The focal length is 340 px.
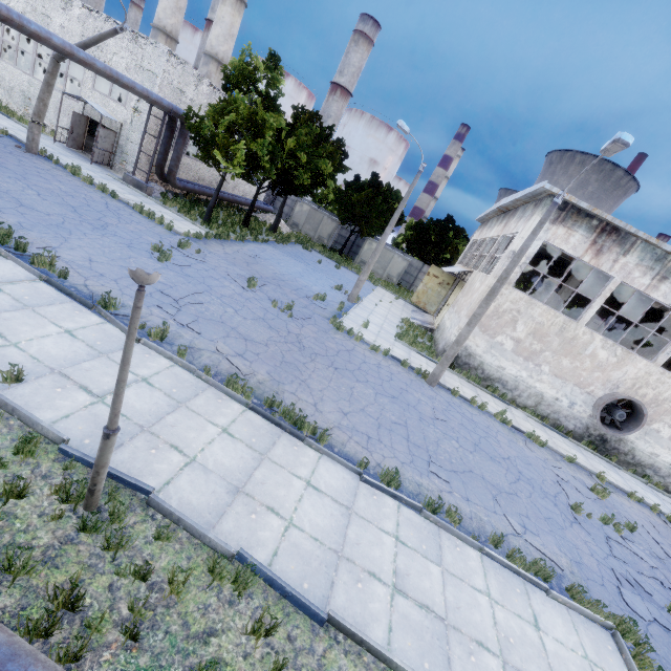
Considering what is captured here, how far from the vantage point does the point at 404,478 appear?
27.0 ft

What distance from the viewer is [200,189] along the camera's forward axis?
82.4ft

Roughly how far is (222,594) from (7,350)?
564 cm

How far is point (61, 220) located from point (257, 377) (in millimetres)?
9514

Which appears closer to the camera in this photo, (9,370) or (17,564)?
(17,564)

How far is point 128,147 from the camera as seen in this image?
21609 millimetres

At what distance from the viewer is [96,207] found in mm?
14672

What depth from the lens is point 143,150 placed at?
848 inches

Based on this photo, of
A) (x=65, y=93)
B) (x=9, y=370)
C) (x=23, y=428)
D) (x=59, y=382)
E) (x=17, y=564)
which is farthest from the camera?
(x=65, y=93)

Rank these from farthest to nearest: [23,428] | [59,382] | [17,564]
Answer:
[59,382], [23,428], [17,564]

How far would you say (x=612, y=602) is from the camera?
7914 millimetres

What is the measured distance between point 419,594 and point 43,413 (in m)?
6.80

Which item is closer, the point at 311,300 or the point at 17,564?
the point at 17,564

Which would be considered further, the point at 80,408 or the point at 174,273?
the point at 174,273

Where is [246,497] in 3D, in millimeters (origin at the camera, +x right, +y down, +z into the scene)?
(-1510, 2761, 5719)

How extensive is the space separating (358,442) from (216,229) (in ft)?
58.5

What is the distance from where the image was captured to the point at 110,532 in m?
4.00

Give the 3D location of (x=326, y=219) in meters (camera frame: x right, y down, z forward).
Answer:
(-1.00, -12.99, 37.62)

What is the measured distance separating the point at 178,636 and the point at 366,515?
12.2 ft

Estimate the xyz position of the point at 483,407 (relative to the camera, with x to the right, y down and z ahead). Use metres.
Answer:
(6.77, 3.28, 15.31)

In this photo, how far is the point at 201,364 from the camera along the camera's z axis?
27.5ft

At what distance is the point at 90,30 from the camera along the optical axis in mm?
20344

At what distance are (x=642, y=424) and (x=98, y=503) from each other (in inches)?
886
